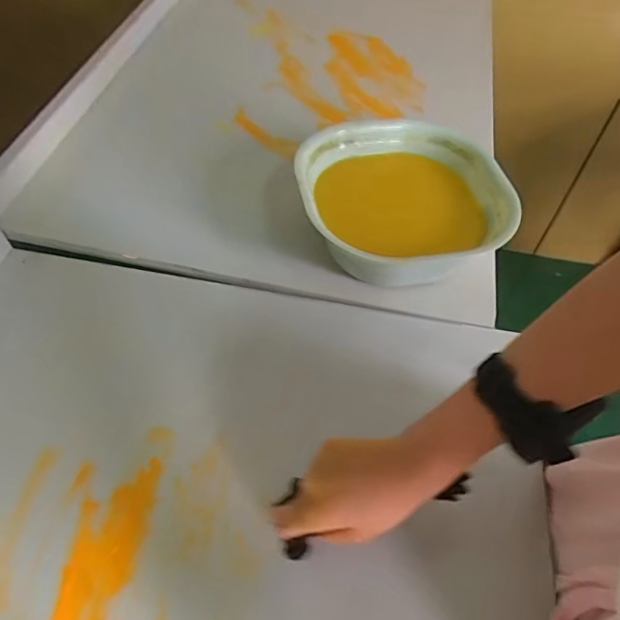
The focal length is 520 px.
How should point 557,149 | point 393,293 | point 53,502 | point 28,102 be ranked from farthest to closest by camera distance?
1. point 28,102
2. point 557,149
3. point 393,293
4. point 53,502

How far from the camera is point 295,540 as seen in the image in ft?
1.315

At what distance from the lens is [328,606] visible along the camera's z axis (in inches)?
16.32

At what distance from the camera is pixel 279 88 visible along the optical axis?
84.6 cm

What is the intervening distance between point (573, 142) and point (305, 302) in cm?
116.8

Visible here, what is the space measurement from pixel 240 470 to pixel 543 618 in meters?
0.276

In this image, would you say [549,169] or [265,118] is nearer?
[265,118]

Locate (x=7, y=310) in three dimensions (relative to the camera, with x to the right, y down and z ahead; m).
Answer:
(-0.336, 0.000, 0.580)

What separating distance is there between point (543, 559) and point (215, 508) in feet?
0.918

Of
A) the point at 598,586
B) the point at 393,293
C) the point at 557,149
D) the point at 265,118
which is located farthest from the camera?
the point at 557,149

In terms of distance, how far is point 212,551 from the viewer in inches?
17.04

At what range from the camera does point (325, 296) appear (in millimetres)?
597

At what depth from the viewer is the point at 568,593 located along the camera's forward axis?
396 millimetres

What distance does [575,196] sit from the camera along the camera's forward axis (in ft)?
5.086

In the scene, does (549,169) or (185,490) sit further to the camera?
(549,169)

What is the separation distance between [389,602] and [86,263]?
471 millimetres

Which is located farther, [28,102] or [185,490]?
[28,102]

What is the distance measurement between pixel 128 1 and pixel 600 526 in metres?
1.627

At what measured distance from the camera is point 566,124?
1373 millimetres

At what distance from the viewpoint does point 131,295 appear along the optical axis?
58.6 cm

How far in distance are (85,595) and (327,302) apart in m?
0.355

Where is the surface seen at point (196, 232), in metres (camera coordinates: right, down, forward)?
(-0.144, -0.099, 0.665)

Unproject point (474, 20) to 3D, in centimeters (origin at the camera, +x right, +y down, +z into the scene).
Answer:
(42.4, -74.5, 134.4)
